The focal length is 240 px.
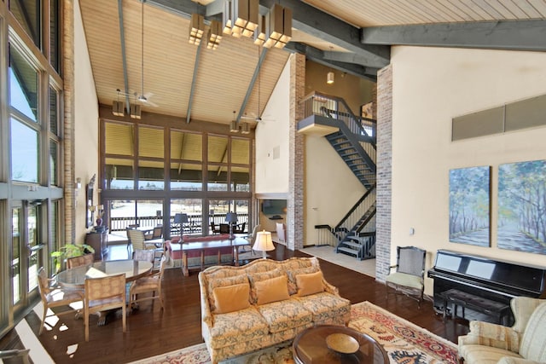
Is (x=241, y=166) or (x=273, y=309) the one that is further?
(x=241, y=166)

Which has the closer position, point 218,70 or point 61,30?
point 61,30

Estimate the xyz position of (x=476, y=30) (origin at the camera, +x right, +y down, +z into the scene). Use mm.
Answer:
(3205, -2392, 3816)

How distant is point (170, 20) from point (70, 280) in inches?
291

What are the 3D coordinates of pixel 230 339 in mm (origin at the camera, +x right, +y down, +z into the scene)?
(-484, 1809, 2777)

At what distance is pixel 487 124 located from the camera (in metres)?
3.88

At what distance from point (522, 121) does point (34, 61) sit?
26.4 feet

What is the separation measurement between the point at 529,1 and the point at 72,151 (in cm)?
848

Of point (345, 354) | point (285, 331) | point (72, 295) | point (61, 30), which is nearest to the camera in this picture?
point (345, 354)

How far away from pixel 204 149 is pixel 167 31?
468cm

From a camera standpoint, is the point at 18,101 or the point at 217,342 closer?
the point at 217,342

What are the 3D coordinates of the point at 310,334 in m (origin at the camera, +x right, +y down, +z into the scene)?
(0.42, 1.71, 2.71)

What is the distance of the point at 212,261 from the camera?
6812 mm

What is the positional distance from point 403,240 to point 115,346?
5328mm

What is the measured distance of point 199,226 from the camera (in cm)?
1095

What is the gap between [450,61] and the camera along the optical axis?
14.3ft

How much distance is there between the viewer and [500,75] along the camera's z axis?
12.3 ft

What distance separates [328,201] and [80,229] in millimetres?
7940

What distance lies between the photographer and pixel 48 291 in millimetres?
3510

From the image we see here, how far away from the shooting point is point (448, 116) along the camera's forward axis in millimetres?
4414

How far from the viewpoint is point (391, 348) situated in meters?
3.21

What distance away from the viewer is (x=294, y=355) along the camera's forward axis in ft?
7.77

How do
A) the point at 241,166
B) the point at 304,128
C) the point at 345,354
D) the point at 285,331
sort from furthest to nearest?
1. the point at 241,166
2. the point at 304,128
3. the point at 285,331
4. the point at 345,354
